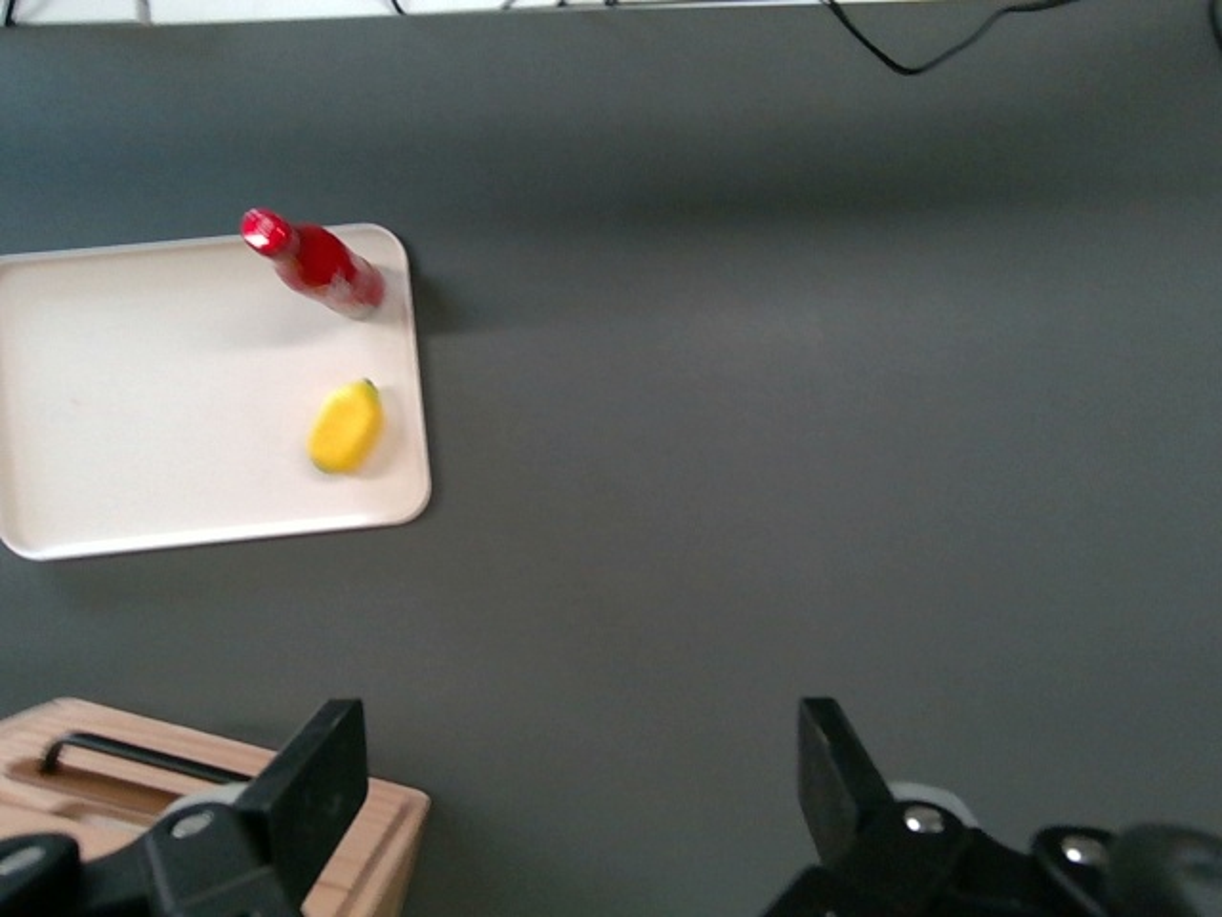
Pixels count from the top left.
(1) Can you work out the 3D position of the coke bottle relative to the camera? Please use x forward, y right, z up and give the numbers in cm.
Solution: (52.6, -22.0, 14.0)
